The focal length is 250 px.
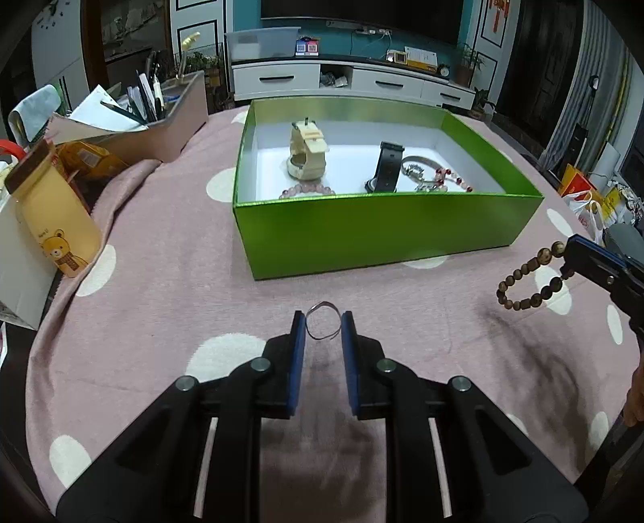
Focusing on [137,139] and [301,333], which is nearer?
[301,333]

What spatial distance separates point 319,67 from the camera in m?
1.342

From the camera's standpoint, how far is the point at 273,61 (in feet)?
4.062

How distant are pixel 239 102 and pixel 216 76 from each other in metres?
0.300

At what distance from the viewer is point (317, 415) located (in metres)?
0.126

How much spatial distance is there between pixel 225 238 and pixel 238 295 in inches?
2.35

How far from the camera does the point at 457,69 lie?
1549 millimetres

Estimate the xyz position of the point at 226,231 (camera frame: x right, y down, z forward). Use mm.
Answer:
(-86, -21, 211)

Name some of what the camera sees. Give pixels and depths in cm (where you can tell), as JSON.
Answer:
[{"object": "green box", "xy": [374, 229], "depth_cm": 15.9}, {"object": "thin wire ring", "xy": [321, 322]}]

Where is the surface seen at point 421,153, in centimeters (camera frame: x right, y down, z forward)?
(14.8, -15.2, 32.6)

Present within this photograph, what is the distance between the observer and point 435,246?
19.1 cm

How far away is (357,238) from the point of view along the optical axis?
0.536ft

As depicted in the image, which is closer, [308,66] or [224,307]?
[224,307]

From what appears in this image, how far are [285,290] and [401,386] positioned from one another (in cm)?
12.4

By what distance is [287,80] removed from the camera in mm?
1381

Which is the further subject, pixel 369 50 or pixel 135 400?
pixel 369 50

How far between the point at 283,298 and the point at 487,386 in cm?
16.9

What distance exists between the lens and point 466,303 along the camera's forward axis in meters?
0.178
